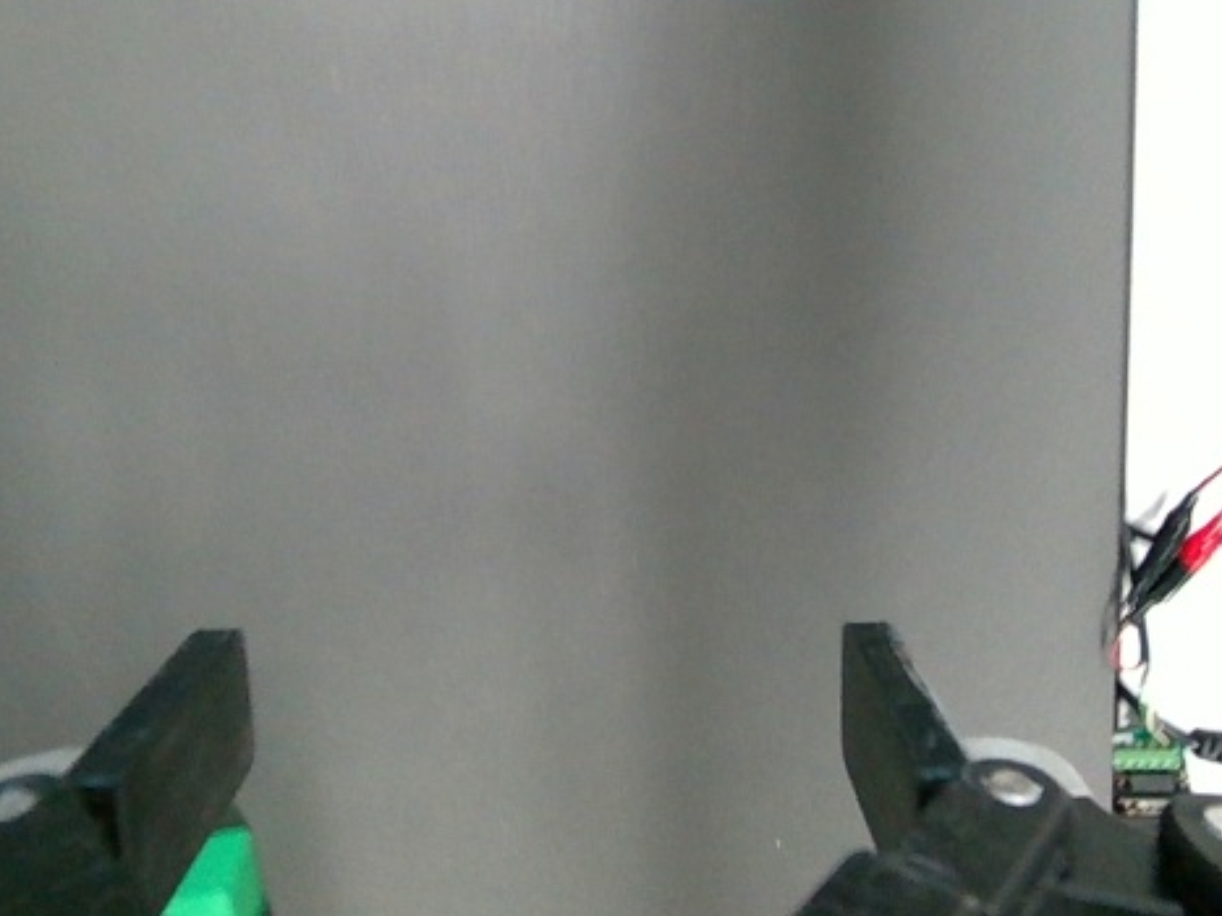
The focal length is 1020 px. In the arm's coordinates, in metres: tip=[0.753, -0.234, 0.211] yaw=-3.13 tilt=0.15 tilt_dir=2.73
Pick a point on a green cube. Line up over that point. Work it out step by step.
Green cube: at (221, 880)
Going straight down, the gripper lands at: (505, 392)
Gap right in the picture ≈ -0.111 m
Gap up in the picture ≈ -0.176 m
Picture right, in the arm's axes = (cos(yaw), sin(yaw)) = (cos(-3.13), sin(-3.13)) = (-1.000, -0.012)
Picture up, in the arm's axes = (-sin(yaw), cos(yaw)) = (0.012, -1.000)
Move = gap right · picture right + gap up · picture up = -0.111 · (-1.000, -0.012) + (-0.176) · (0.012, -1.000) = (0.109, 0.177) m
Goal = tip + move = (0.753, -0.234) + (0.109, 0.177) = (0.862, -0.057) m
Distance to move = √(0.109² + 0.177²) = 0.208 m
Lined up before the move (within 0.02 m)? 0.208 ≥ 0.02, so no
